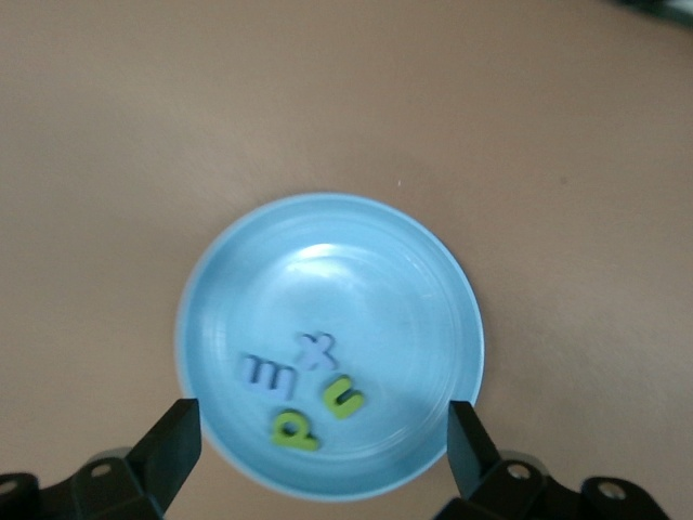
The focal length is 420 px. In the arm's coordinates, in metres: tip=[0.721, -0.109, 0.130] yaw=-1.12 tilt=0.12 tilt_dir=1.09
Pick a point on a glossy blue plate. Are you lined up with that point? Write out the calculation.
Glossy blue plate: pixel (330, 336)
Spot straight below the gripper: (348, 355)
Gap right in the image ≈ -0.012 m
Gap up in the image ≈ 0.014 m
Image right, in the arm's axes = (cos(yaw), sin(yaw)) = (cos(-1.12), sin(-1.12)) = (0.436, -0.900)
Image up, in the arm's axes = (-sin(yaw), cos(yaw)) = (0.900, 0.436)
Move = gap right × image right + gap up × image up = -0.012 × (0.436, -0.900) + 0.014 × (0.900, 0.436) = (0.007, 0.017) m
New position = tip + move = (0.721, -0.109) + (0.007, 0.017) = (0.728, -0.092) m
Distance to move = √(0.007² + 0.017²) = 0.018 m
Lined up (within 0.02 m)? 0.018 < 0.02, so yes
